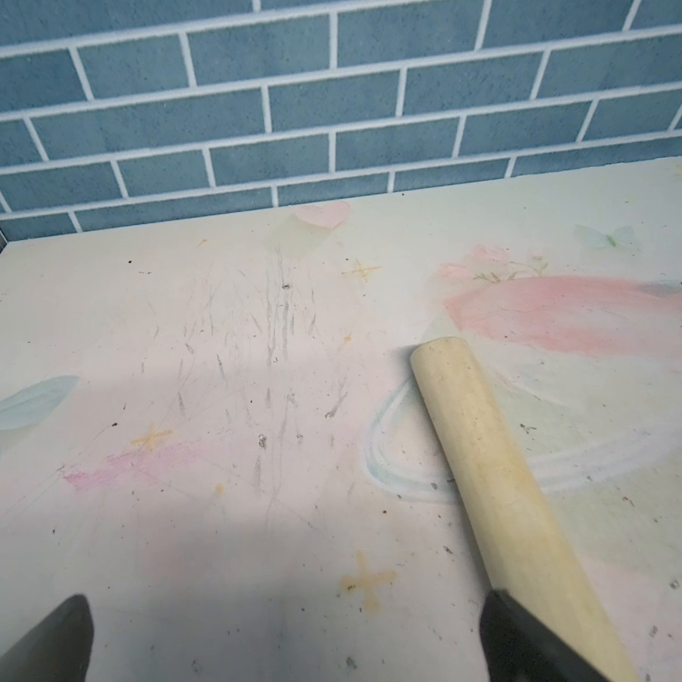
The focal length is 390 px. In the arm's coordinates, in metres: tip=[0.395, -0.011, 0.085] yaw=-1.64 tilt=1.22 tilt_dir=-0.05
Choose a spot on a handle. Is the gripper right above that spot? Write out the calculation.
Handle: pixel (530, 558)
Going straight down, the gripper lands at: (300, 662)
Error right in the picture: about 0.090 m
Error up in the picture: about 0.026 m
Picture right, in the arm's axes = (cos(yaw), sin(yaw)) = (cos(-1.64), sin(-1.64)) = (-0.069, -0.998)
Picture up, in the arm's axes = (-sin(yaw), cos(yaw)) = (0.998, -0.069)
Move = error right * picture right + error up * picture up = 0.090 * (-0.069, -0.998) + 0.026 * (0.998, -0.069) = (0.020, -0.092) m
Goal = tip + move = (0.395, -0.011) + (0.020, -0.092) = (0.415, -0.103) m
Distance to move = sqrt(0.020^2 + (-0.092)^2) = 0.094 m
Lined up (within 0.02 m)? 0.094 >= 0.02, so no
